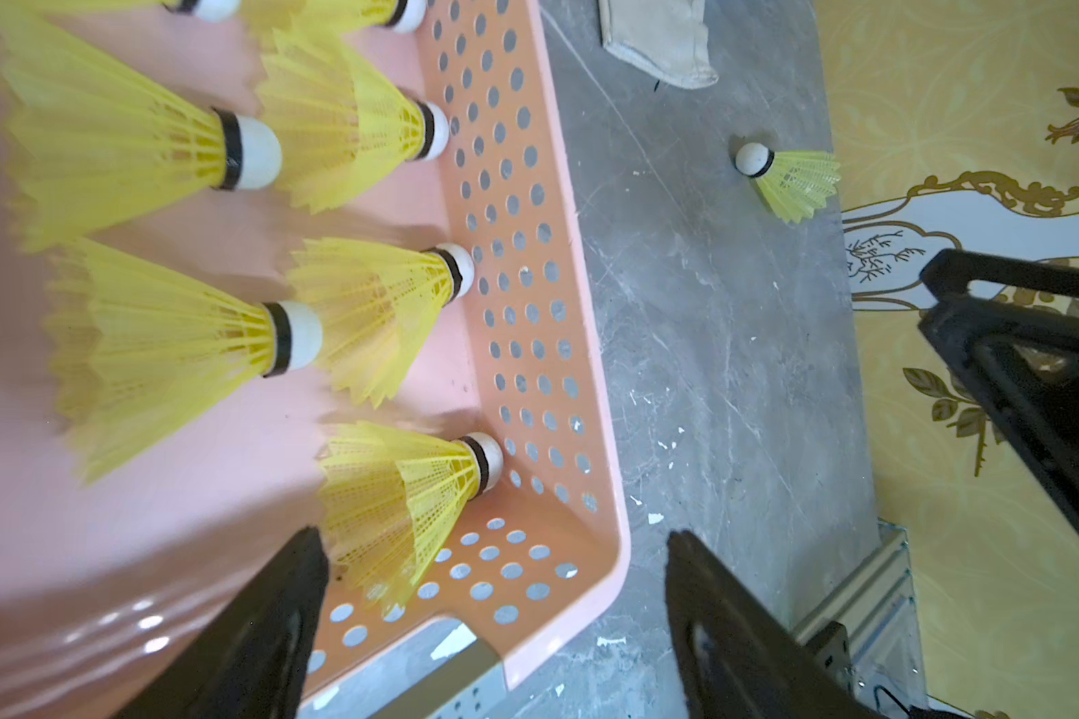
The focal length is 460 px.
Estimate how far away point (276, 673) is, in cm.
8.1
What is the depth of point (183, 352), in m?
0.136
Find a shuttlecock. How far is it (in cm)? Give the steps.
Pixel: (398, 489)
Endpoints: (328, 442), (450, 533)
Span in the image = √((450 − 328)² + (533 − 442)²) = 152 px
Physical span ≈ 6.3 cm
Distance = focal length × physical span / span in the image = 460 × 6.3 / 152 = 19.1 cm
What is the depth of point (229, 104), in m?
0.187
